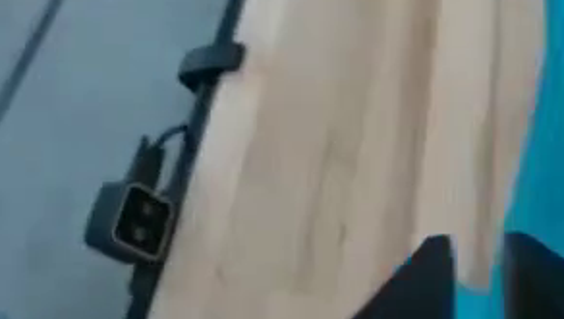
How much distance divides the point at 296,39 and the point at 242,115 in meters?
0.08

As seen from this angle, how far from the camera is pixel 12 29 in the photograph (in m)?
2.51

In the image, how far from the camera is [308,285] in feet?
1.30

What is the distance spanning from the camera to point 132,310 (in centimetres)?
45.8

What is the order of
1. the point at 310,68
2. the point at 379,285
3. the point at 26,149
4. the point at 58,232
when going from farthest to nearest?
the point at 26,149
the point at 58,232
the point at 310,68
the point at 379,285

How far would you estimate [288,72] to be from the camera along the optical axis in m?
0.50

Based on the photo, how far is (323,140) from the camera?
448 mm

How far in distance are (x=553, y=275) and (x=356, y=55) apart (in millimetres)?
404

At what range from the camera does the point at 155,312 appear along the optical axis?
17.61 inches

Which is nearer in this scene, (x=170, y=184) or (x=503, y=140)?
(x=503, y=140)

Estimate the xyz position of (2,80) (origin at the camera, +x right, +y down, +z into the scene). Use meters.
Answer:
(-0.929, -0.271, 2.365)

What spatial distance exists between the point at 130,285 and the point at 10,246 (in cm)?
156.7

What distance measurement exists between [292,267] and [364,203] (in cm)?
6.1

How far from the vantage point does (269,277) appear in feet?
1.36

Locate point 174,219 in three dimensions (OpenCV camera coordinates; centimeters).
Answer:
(-7.4, 4.3, 47.6)

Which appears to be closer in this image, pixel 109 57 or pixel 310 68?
pixel 310 68

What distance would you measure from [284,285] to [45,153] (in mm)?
1774

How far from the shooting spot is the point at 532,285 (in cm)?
8.0

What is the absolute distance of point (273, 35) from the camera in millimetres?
529

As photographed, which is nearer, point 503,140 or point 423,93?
point 503,140

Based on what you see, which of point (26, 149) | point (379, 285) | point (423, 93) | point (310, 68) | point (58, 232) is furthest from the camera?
point (26, 149)

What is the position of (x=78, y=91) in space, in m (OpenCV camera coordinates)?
(-0.617, -0.211, 2.117)

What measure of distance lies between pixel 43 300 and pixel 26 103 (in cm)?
76.0
